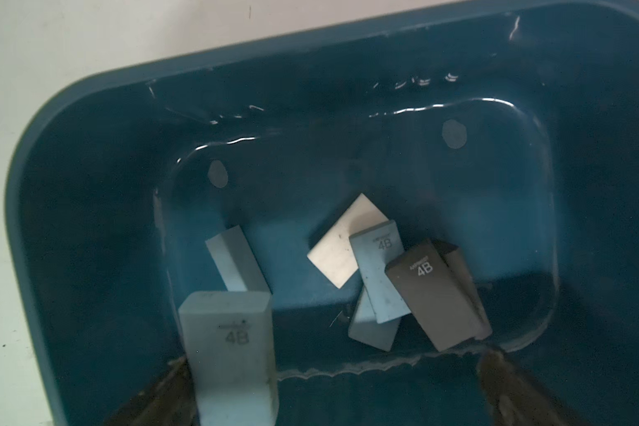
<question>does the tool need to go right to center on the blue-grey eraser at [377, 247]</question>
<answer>yes</answer>
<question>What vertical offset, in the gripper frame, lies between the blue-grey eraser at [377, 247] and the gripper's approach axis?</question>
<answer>up: 0.7 cm</answer>
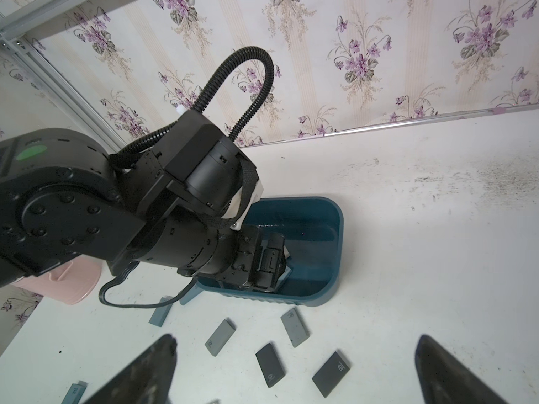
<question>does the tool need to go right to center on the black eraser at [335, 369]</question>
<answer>yes</answer>
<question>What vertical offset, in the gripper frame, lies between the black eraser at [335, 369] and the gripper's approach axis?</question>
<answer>down: 22.0 cm</answer>
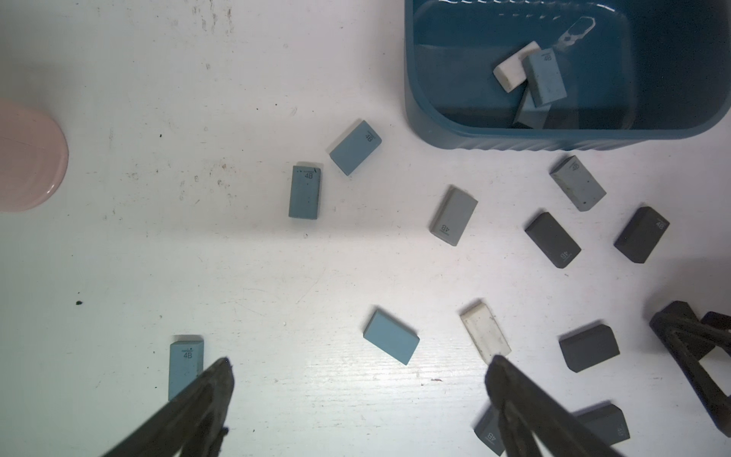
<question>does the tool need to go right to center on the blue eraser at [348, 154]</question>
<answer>no</answer>
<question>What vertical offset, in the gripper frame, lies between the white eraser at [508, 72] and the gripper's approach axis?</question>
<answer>up: 9.9 cm</answer>
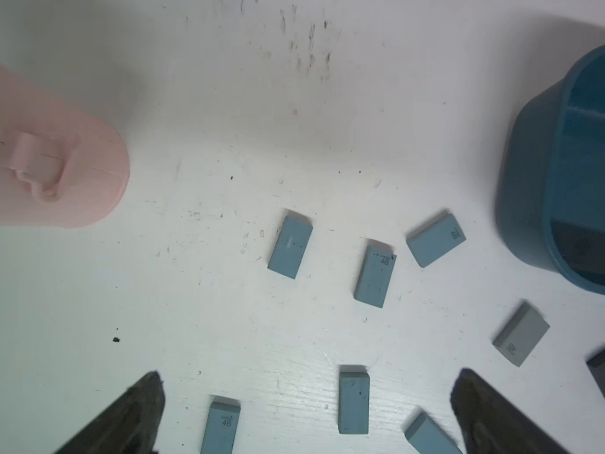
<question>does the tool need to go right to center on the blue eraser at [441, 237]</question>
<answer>yes</answer>
